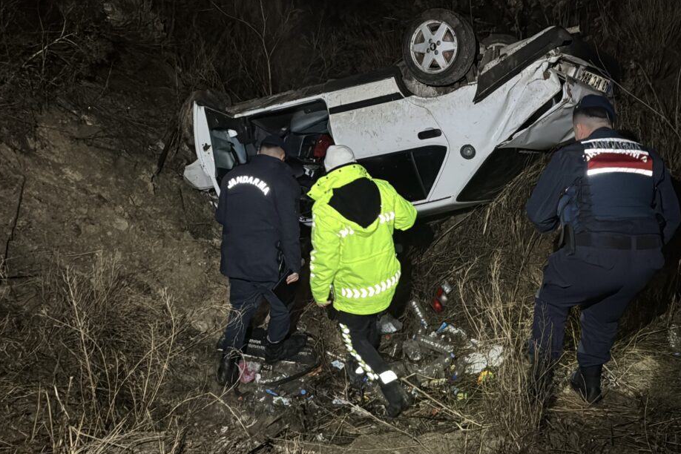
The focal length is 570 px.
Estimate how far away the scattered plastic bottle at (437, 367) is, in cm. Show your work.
Edge pixels: (418, 376), (453, 357)
True span ≈ 32.5 cm
Apparent span = √((453 − 418)² + (376 − 357)²) = 40 px
Distance = focal length × true span ÷ apparent span = 570 × 32.5 ÷ 40 = 463.1 cm
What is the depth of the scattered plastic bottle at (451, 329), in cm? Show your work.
Edge pixels: (439, 326), (467, 337)
True span ≈ 27.5 cm
Apparent span = √((467 − 439)² + (337 − 326)²) = 30 px
Distance = focal length × true span ÷ apparent span = 570 × 27.5 ÷ 30 = 522.5 cm
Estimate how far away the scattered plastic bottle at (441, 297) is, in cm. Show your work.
Edge pixels: (448, 281), (435, 312)
True span ≈ 32.4 cm
Apparent span = √((448 − 435)² + (312 − 281)²) = 34 px
Distance = focal length × true span ÷ apparent span = 570 × 32.4 ÷ 34 = 543.2 cm
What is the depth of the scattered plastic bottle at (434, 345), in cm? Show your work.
Edge pixels: (413, 337), (453, 351)
True span ≈ 37.2 cm
Apparent span = √((453 − 413)² + (351 − 337)²) = 42 px
Distance = focal length × true span ÷ apparent span = 570 × 37.2 ÷ 42 = 504.9 cm
